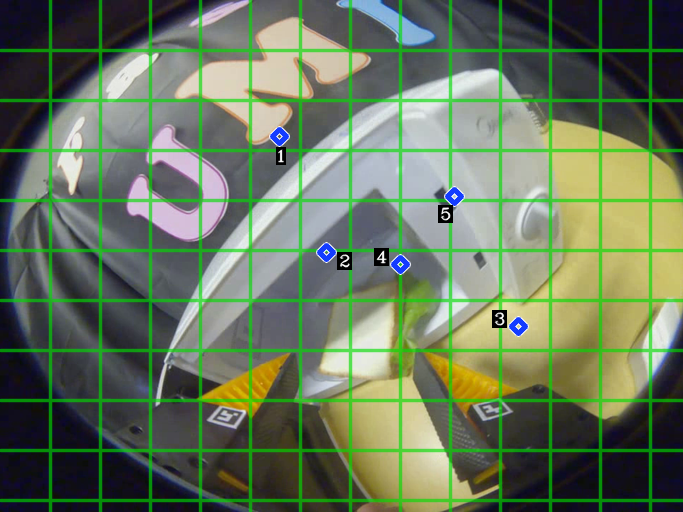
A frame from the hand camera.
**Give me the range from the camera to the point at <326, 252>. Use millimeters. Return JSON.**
{"estimate_mm": 396}

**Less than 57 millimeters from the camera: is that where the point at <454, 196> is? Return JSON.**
{"estimate": false}

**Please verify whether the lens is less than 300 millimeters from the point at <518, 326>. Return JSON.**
{"estimate": true}

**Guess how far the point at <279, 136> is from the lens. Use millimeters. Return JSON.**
{"estimate_mm": 391}

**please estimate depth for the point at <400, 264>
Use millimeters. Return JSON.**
{"estimate_mm": 316}

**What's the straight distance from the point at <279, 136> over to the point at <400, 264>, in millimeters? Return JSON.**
{"estimate_mm": 372}

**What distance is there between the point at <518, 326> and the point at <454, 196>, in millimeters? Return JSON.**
{"estimate_mm": 194}

